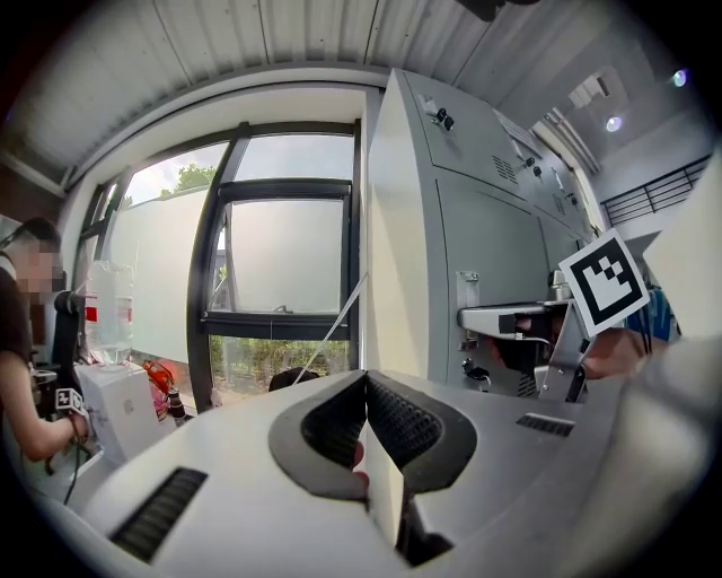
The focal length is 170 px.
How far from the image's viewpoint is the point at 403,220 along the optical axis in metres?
0.283

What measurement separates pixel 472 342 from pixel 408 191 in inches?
9.86

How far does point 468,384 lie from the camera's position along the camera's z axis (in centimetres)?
19.8

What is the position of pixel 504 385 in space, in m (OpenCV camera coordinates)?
(0.229, 0.156, 0.206)

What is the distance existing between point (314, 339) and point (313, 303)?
0.847 feet

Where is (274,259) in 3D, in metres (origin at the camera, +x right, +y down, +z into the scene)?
(-0.550, -0.188, 0.986)

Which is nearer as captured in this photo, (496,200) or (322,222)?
(496,200)

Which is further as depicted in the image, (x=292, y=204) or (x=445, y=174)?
(x=292, y=204)

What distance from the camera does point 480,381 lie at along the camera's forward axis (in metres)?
0.200

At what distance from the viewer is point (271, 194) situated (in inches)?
35.90

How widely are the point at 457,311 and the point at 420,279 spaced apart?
2.55 inches

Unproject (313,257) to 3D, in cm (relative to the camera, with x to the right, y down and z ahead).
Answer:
(-30.5, -19.1, 101.0)

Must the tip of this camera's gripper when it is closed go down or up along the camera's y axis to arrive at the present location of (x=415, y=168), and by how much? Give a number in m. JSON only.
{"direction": "up", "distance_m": 0.241}

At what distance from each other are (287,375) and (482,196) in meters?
0.901

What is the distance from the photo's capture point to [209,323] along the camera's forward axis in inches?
30.11

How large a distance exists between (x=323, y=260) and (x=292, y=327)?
43.8 cm

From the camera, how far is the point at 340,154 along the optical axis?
41.30 inches

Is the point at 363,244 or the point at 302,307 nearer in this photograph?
the point at 363,244

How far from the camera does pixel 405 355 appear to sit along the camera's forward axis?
0.852 feet

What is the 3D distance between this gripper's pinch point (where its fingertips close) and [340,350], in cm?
87.2

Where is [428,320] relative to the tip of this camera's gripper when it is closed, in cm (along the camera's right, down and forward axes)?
(7.3, -1.5, 9.2)

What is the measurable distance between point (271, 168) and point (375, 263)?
114.5 centimetres

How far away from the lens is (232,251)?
0.947 meters

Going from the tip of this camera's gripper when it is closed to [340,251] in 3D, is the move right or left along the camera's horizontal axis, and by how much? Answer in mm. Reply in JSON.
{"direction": "left", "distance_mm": 147}

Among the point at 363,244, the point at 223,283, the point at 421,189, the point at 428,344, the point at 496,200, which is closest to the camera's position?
the point at 428,344

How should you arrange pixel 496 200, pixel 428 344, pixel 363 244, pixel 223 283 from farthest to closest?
pixel 223 283, pixel 363 244, pixel 496 200, pixel 428 344

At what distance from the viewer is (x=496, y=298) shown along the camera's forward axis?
22.0 centimetres
